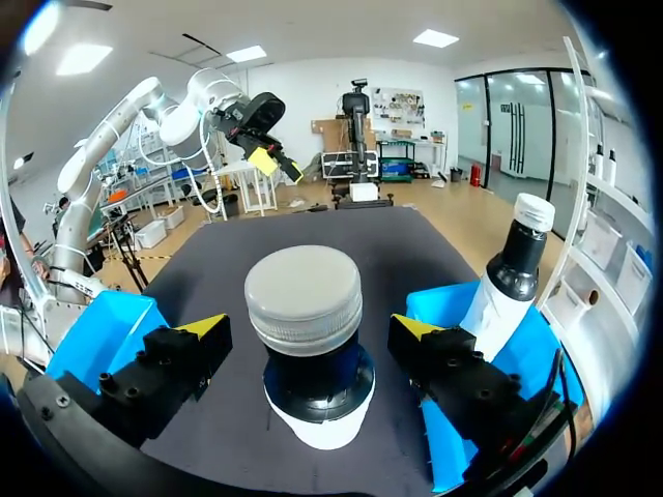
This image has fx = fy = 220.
Taking depth into account, the cap at (305, 298) and the surface at (280, 217) are 59 cm apart.
The difference in camera distance, the surface at (345, 207) minus the cap at (305, 298), is 238 cm.
The camera sees the surface at (316, 81) at a depth of 333 cm.
